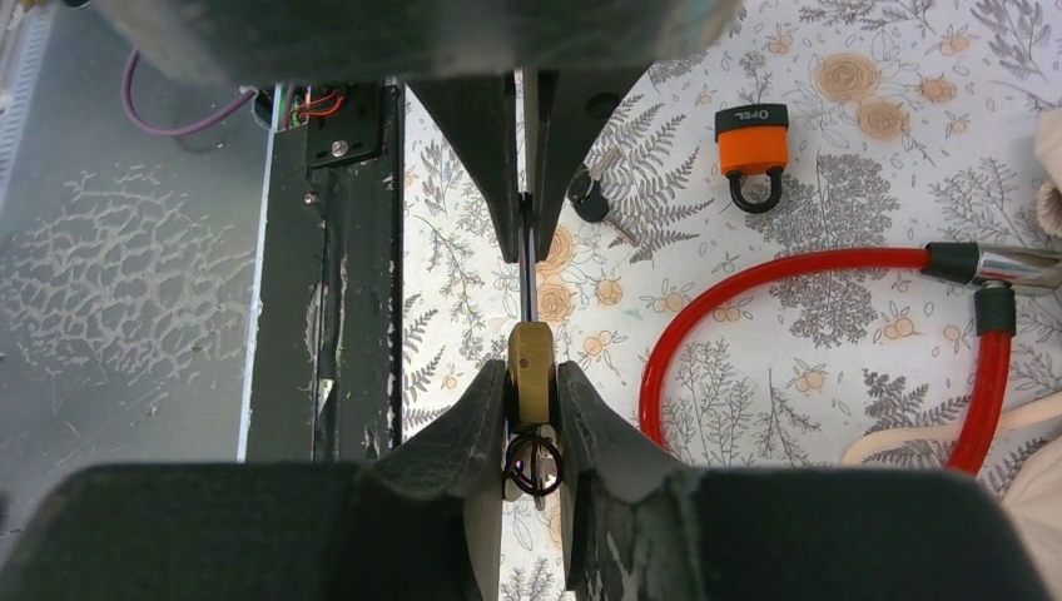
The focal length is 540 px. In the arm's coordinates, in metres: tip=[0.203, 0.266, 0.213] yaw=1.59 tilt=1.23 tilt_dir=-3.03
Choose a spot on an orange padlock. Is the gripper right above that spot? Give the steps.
Orange padlock: pixel (754, 124)
Going straight down, the gripper lands at: (533, 373)
Gap right in the image ≈ 0.102 m
Gap up in the image ≈ 0.197 m
Image right, in the arm's axes = (cos(yaw), sin(yaw)) = (cos(1.59), sin(1.59)) = (-0.019, 1.000)
Image up, in the arm's axes = (-sin(yaw), cos(yaw)) = (-1.000, -0.019)
Move = gap right × image right + gap up × image up = 0.102 × (-0.019, 1.000) + 0.197 × (-1.000, -0.019) = (-0.199, 0.098) m
New position = tip + move = (0.203, 0.266) + (-0.199, 0.098) = (0.004, 0.364) m
Length of the move = √((-0.199)² + 0.098²) = 0.222 m
Lined up (within 0.02 m)? 0.222 ≥ 0.02, so no
